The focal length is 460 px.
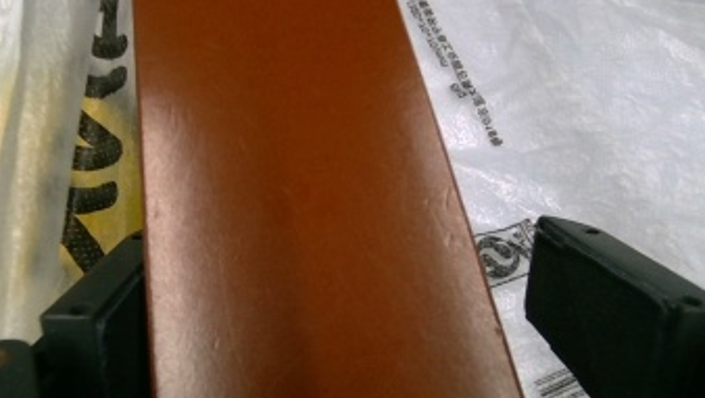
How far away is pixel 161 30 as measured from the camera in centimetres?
7.2

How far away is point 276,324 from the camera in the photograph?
6.0 cm

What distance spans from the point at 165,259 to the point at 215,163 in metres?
0.017

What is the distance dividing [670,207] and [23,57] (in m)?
0.167

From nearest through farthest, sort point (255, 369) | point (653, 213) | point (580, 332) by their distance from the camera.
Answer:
point (255, 369) → point (580, 332) → point (653, 213)

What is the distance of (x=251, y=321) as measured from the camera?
0.196ft

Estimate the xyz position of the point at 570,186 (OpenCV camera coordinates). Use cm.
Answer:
(6.2, -0.3, 13.5)

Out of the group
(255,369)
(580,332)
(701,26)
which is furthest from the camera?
(701,26)

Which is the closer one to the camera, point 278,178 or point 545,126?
point 278,178

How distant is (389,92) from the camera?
0.075m

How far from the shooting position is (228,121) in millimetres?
71

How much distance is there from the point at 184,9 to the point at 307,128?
27mm

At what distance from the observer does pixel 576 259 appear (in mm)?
80

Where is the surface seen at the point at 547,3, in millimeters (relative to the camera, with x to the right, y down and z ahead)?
(65, -66, 158)

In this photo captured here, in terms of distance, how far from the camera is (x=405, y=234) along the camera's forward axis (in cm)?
6.7

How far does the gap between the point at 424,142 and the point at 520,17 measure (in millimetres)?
106

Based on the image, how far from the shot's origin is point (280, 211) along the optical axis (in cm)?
6.6

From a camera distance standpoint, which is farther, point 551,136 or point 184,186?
point 551,136

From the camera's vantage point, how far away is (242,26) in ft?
0.226

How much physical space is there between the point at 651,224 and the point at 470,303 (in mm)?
97

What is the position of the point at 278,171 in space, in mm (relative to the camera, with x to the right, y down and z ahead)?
(-11, -4, 68)

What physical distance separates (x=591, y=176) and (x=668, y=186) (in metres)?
0.022
